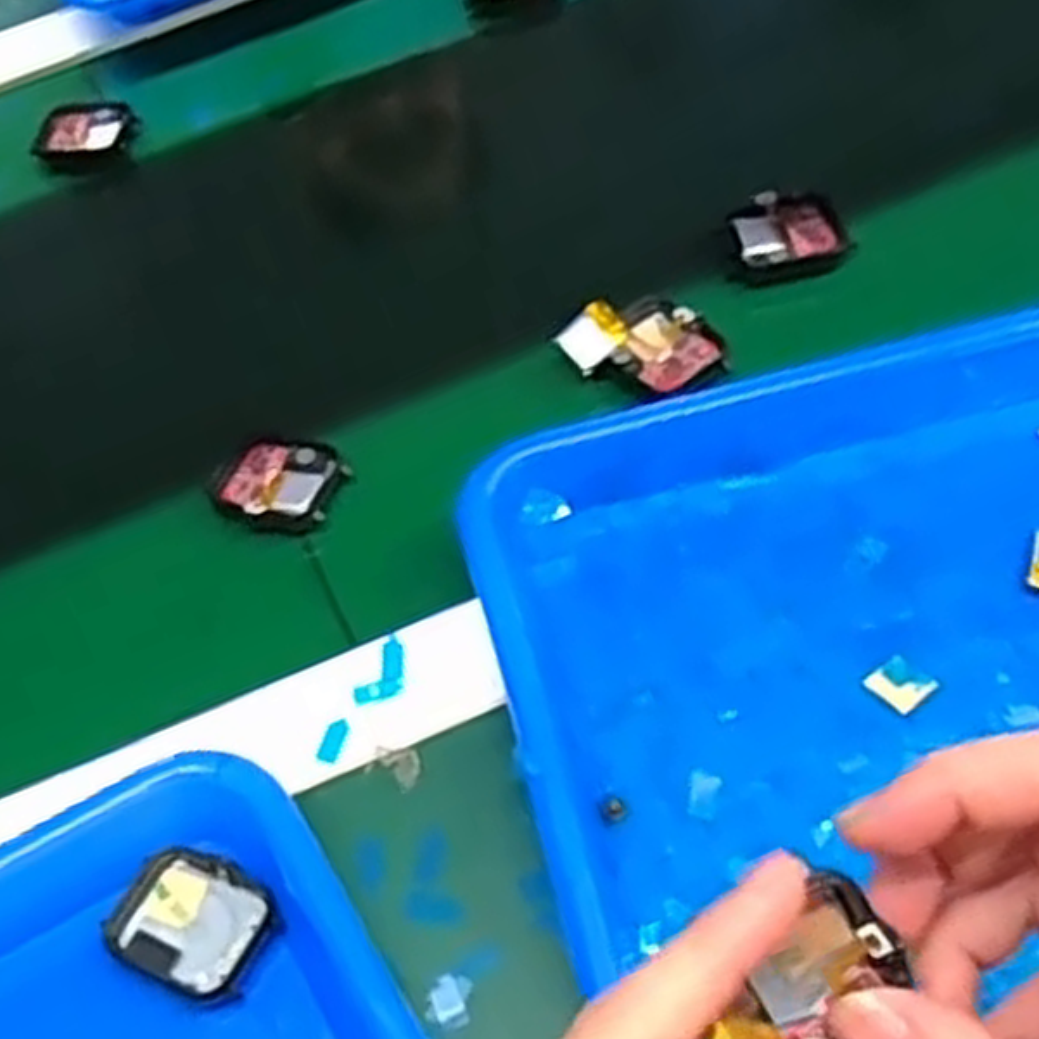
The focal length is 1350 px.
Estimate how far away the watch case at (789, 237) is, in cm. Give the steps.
Edge pixels: (729, 240), (850, 241)
True size ~ 4.7 cm
Apparent size = sqrt((850 - 729)**2 + (241 - 240)**2) = 121 px
Distance from the camera = focal length * true size / apparent size = 1350 * 4.7 / 121 = 52.4 cm
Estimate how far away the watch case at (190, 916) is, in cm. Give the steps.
Edge pixels: (131, 884), (252, 960)
True size ~ 4.2 cm
Apparent size = sqrt((252 - 131)**2 + (960 - 884)**2) = 143 px
Distance from the camera = focal length * true size / apparent size = 1350 * 4.2 / 143 = 39.7 cm
